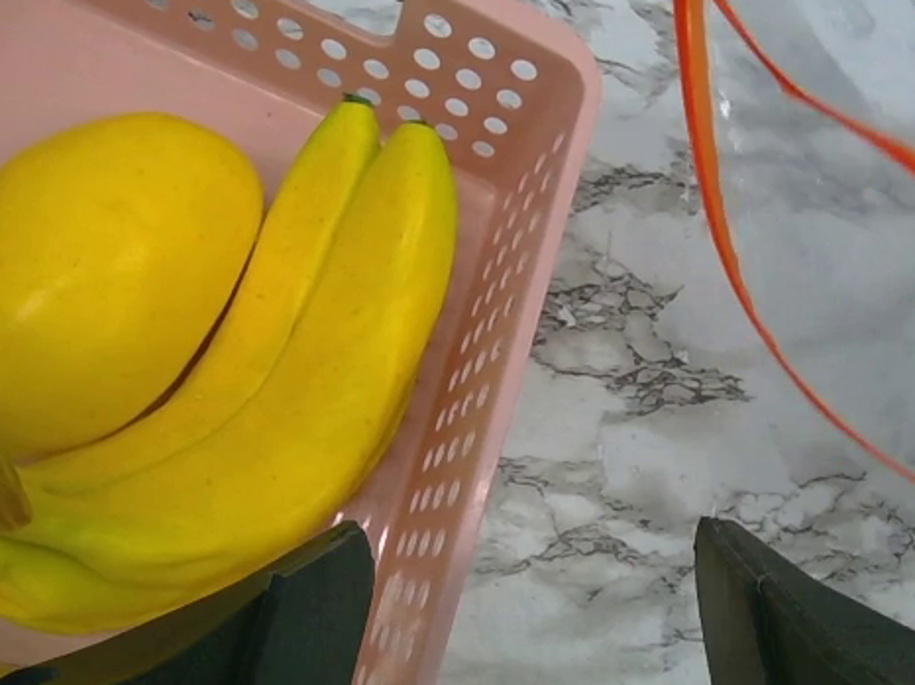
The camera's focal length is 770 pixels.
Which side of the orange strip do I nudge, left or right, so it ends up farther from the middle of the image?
Left.
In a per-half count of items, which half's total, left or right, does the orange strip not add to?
Left.
